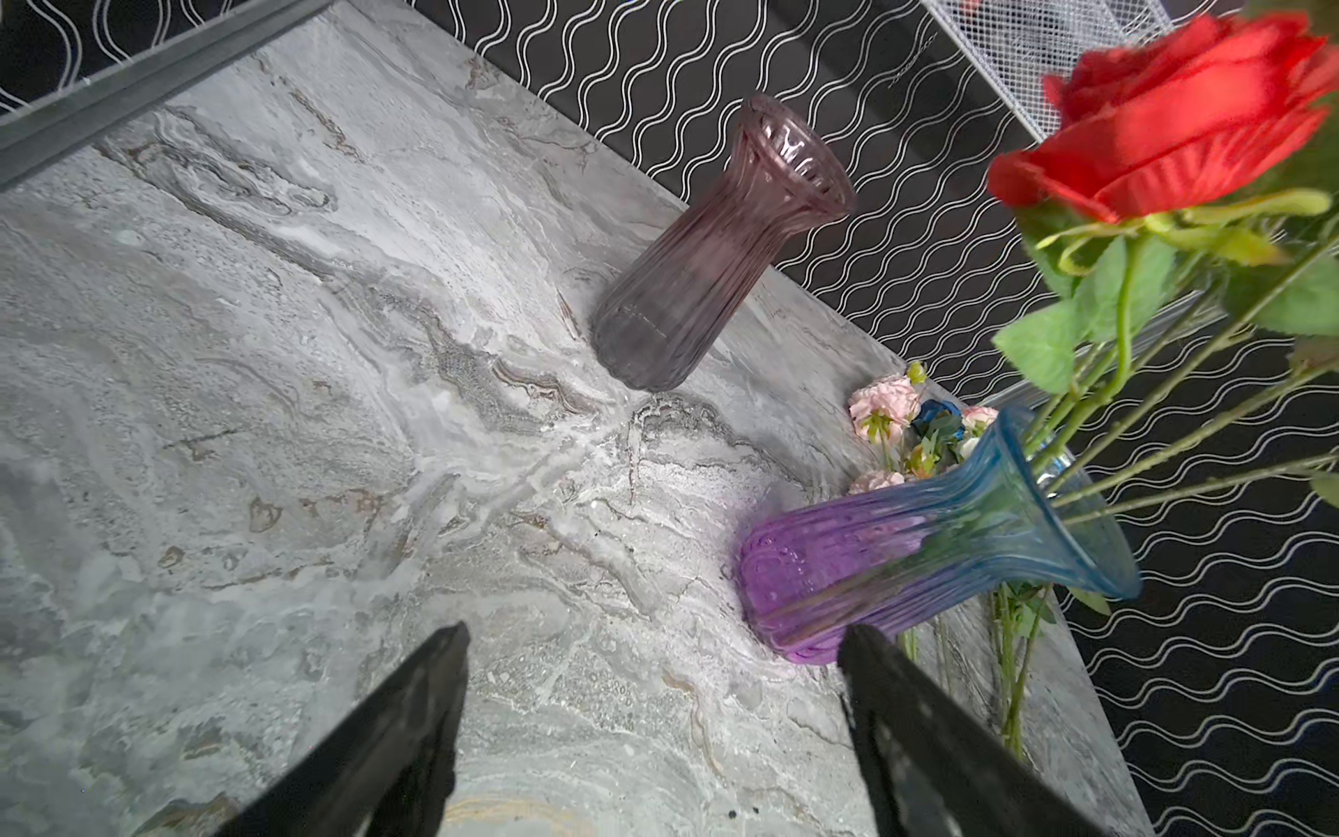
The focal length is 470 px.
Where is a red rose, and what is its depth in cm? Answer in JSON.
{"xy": [1183, 114], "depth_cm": 14.0}
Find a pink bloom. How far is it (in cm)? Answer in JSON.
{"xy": [890, 399], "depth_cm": 60.4}
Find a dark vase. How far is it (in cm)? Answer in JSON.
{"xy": [783, 187], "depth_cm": 27.2}
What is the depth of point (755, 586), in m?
0.36
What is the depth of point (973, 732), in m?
0.07
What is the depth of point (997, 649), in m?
0.54
